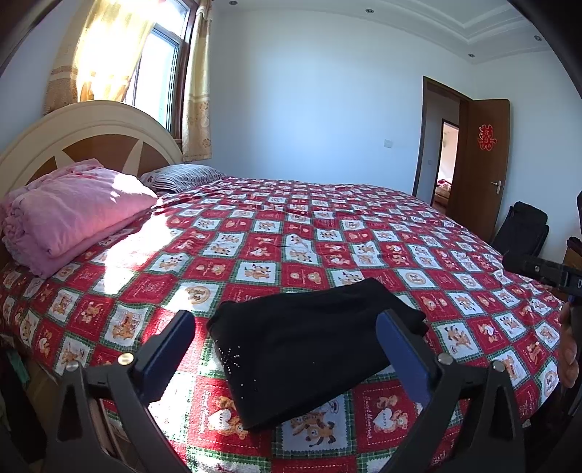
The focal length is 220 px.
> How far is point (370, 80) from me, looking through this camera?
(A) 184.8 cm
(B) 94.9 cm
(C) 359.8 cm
(A) 184.8 cm
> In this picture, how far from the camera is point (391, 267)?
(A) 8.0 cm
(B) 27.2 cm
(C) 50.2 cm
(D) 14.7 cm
(C) 50.2 cm
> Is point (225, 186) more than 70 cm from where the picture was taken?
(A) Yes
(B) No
(A) Yes
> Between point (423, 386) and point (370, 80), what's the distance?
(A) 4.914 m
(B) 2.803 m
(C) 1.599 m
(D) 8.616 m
(B) 2.803 m
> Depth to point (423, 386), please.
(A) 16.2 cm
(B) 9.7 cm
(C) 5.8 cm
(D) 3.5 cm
(C) 5.8 cm
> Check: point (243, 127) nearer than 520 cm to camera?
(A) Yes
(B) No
(A) Yes
